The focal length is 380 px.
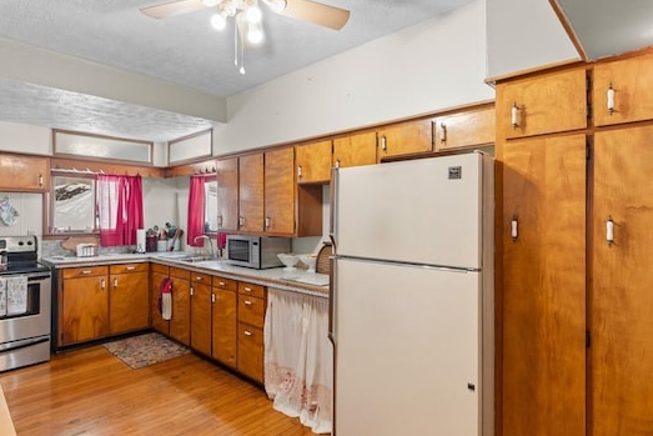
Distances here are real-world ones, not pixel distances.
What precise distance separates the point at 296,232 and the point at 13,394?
262 cm

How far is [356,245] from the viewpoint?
7.14 feet

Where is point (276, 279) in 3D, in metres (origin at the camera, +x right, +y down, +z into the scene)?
(-0.39, 0.48, 2.90)

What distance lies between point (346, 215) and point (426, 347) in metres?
0.84

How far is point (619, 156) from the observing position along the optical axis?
154 centimetres

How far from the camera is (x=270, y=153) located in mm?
3557

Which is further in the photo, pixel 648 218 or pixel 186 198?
pixel 186 198

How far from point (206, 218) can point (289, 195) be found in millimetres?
2002

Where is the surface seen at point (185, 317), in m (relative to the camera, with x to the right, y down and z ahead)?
(-1.50, 1.06, 3.94)

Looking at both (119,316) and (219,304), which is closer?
(219,304)

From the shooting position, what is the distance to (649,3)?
95 cm

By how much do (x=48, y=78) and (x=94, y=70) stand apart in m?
0.34

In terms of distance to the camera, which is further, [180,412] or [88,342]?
[88,342]

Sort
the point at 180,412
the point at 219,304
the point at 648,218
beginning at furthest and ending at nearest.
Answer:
the point at 219,304, the point at 180,412, the point at 648,218

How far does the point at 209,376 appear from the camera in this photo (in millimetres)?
3338

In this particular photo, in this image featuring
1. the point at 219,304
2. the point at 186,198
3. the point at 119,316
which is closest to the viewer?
the point at 219,304

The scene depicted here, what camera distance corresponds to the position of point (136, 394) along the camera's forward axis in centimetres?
298

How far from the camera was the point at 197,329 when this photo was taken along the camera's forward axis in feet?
12.3

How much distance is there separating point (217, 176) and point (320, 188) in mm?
1364

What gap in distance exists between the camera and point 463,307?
1730 millimetres

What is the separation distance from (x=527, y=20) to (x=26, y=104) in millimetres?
3784

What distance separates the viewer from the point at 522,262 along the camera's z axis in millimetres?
1764

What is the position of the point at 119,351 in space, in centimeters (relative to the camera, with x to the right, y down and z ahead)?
(-219, 141, 390)
